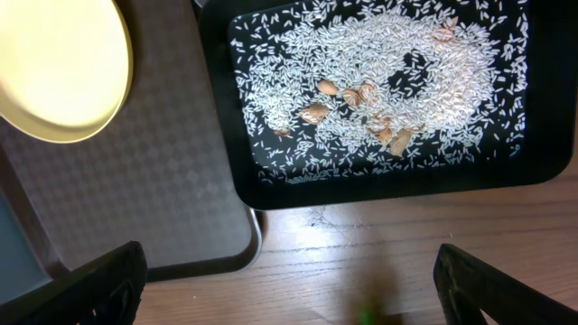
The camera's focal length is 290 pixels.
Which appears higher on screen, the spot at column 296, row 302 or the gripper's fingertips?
The gripper's fingertips.
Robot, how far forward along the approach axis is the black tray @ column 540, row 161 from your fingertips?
157 mm.
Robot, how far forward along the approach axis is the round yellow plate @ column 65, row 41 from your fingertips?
246 mm.
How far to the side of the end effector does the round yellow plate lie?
226 mm left.
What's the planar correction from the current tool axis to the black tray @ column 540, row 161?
218 mm right; 33 mm down.
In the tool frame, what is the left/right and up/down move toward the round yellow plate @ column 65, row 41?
226 mm left; 60 mm up.
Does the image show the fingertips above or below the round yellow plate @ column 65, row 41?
Below.
